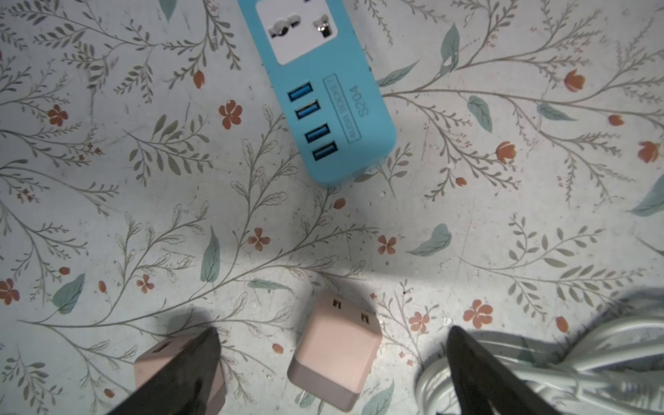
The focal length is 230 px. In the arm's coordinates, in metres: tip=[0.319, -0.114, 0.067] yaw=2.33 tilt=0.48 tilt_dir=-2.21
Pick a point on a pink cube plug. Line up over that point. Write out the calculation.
Pink cube plug: pixel (336, 353)
Going straight down, the gripper lands at: (336, 305)
Offset right in the image ≈ 0.001 m
Offset up in the image ≈ -0.023 m
Image right, in the arm's axes = (cos(yaw), sin(yaw)) = (cos(2.33), sin(2.33)) = (-0.688, 0.725)
Image up, in the arm's axes = (-sin(yaw), cos(yaw)) = (-0.725, -0.688)
Move = offset right × image right + offset up × image up = 0.001 × (-0.688, 0.725) + (-0.023) × (-0.725, -0.688) = (0.016, 0.017) m
Goal = tip + move = (0.319, -0.114) + (0.016, 0.017) = (0.335, -0.097) m
Length of the move = √(0.016² + 0.017²) = 0.023 m
Lined up before moving (within 0.02 m)? 0.023 ≥ 0.02, so no
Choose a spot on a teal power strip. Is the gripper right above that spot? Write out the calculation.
Teal power strip: pixel (324, 108)
Going straight down, the gripper lands at: (336, 305)
Offset right in the image ≈ -0.005 m
Offset up in the image ≈ 0.099 m
Image right, in the arm's axes = (cos(yaw), sin(yaw)) = (cos(2.33), sin(2.33)) = (-0.688, 0.725)
Image up, in the arm's axes = (-sin(yaw), cos(yaw)) = (-0.725, -0.688)
Move = offset right × image right + offset up × image up = -0.005 × (-0.688, 0.725) + 0.099 × (-0.725, -0.688) = (-0.068, -0.072) m
Goal = tip + move = (0.319, -0.114) + (-0.068, -0.072) = (0.251, -0.186) m
Length of the move = √((-0.068)² + (-0.072)²) = 0.099 m
Lined up (within 0.02 m)? 0.099 ≥ 0.02, so no
